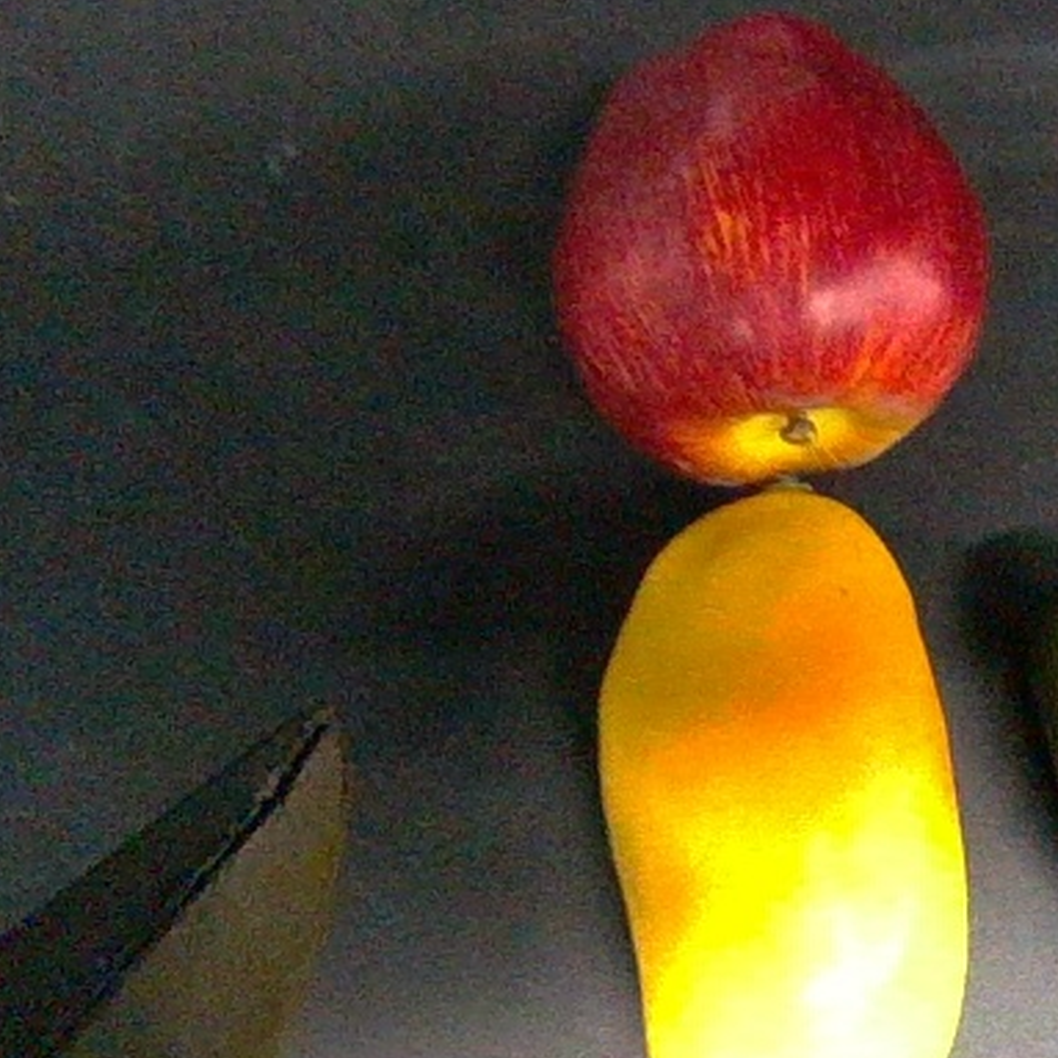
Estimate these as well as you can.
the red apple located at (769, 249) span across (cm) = 7.3
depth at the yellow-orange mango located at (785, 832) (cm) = 16.5
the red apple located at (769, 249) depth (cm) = 16.9
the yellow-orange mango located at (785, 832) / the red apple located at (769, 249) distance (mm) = 88
